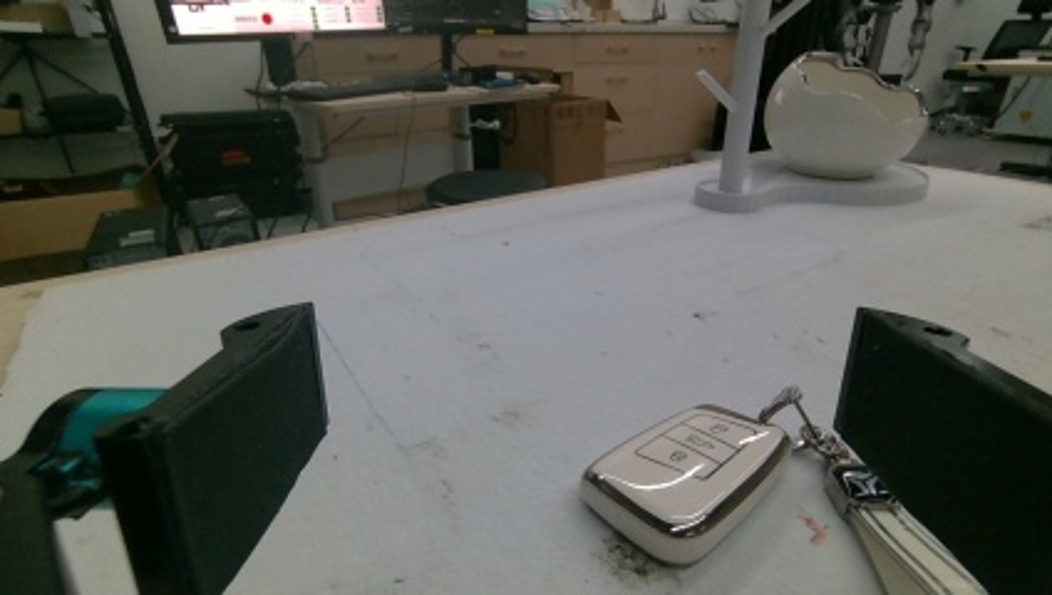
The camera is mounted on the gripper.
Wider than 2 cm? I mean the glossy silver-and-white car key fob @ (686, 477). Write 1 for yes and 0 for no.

1

